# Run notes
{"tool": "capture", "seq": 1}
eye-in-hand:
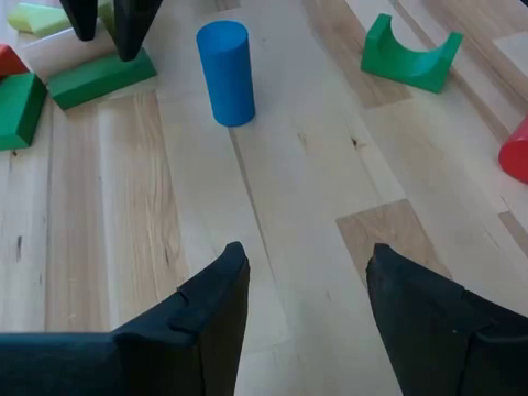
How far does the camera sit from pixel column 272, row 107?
approx. 25.3 centimetres
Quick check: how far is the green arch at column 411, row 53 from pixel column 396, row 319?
approx. 23.6 centimetres
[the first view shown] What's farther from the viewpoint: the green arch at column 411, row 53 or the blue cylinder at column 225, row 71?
the green arch
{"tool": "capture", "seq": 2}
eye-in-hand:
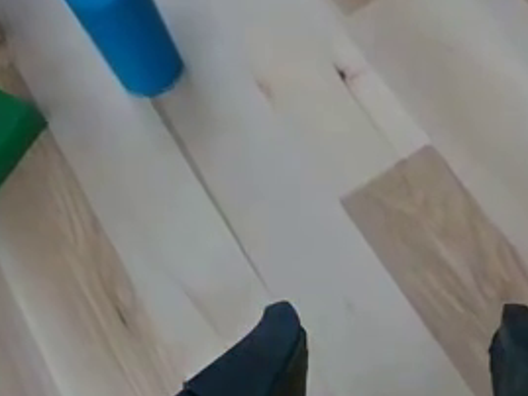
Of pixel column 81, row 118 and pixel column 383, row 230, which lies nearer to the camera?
pixel column 383, row 230
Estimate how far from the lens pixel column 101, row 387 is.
approx. 24.6 centimetres
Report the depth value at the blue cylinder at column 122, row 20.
approx. 24.7 centimetres
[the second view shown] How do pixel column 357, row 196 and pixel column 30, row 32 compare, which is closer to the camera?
pixel column 357, row 196
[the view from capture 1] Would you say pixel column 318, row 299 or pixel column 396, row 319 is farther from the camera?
pixel column 318, row 299
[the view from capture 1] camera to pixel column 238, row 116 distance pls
approx. 23.9 centimetres
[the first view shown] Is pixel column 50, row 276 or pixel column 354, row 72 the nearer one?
pixel column 50, row 276
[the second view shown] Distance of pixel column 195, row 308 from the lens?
approx. 25.1 centimetres
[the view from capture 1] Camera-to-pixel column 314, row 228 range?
approx. 20.3 centimetres
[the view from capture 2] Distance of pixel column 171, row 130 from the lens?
approx. 28.3 centimetres
